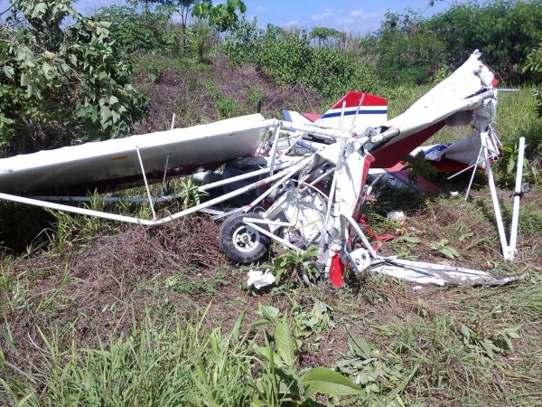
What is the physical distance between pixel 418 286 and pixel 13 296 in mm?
3085

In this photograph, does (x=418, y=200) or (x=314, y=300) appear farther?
(x=418, y=200)

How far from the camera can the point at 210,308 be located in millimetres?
3643

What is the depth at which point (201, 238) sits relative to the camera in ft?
14.2

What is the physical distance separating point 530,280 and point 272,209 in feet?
7.23

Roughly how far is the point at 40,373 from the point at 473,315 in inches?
113

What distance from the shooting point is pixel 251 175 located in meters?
4.52

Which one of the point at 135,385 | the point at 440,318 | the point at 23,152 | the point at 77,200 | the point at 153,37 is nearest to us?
the point at 135,385

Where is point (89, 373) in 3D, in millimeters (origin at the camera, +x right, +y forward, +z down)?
(-942, 2549, 881)

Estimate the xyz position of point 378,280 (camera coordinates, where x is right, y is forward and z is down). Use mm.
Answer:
(860, 3938, 621)

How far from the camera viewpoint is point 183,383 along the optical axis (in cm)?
255

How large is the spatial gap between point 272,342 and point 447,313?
4.39 ft

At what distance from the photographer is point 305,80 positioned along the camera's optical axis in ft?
39.8

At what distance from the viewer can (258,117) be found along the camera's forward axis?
15.0 feet

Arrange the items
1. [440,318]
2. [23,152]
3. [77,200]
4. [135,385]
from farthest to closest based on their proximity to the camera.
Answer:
[23,152] > [77,200] > [440,318] > [135,385]

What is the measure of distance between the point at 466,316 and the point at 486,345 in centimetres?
35

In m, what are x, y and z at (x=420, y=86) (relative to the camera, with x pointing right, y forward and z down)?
(3.92, 12.85, -3.07)

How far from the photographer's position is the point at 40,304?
3.35 m

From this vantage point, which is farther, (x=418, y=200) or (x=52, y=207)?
(x=418, y=200)

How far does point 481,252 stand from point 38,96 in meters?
4.59

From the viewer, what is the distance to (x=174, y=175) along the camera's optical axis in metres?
5.05

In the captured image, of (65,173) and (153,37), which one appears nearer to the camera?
(65,173)

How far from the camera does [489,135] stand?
4.91 m
